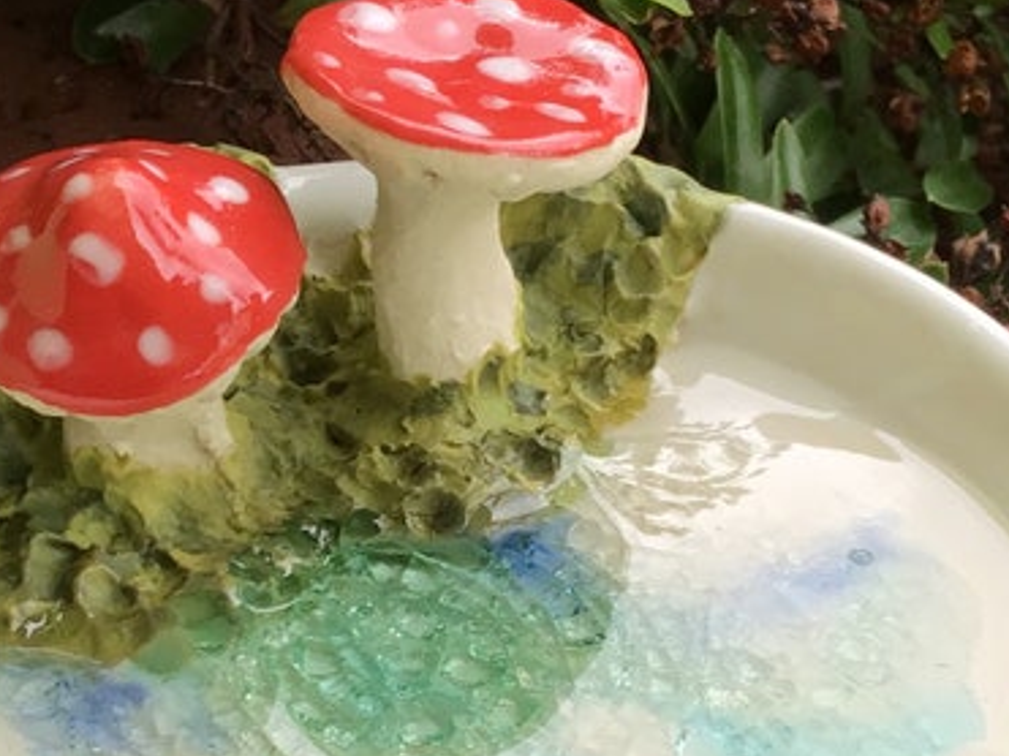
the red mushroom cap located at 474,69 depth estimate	11.7 in
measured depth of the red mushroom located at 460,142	11.4 in
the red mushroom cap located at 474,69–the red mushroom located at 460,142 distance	0.4 in
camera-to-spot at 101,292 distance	11.3 in
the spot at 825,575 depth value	12.5 in
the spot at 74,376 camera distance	11.3 in
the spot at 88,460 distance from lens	12.1 in
